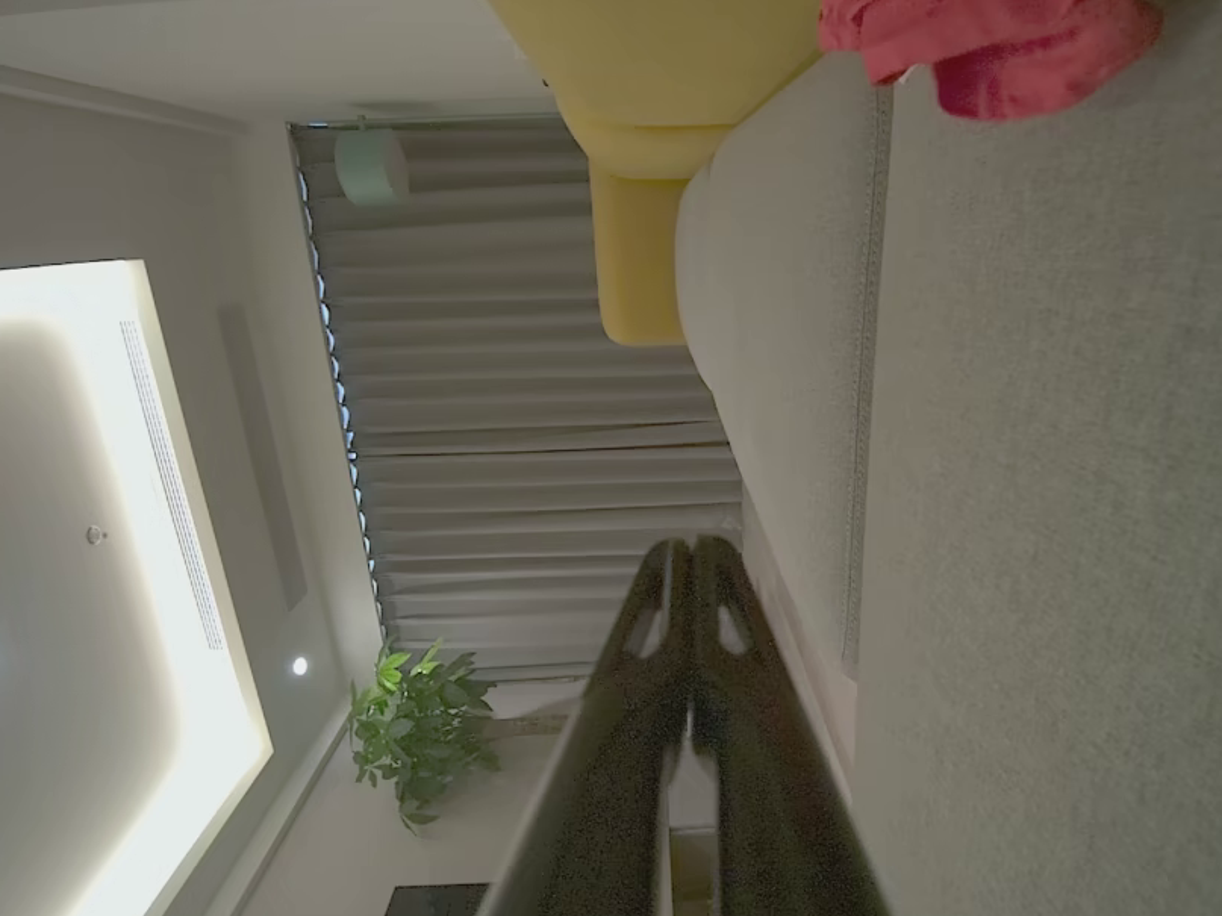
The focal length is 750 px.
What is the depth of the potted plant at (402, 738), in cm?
330.8
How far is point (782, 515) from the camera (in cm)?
75.5
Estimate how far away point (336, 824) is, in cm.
326.3
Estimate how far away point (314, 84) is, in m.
2.441
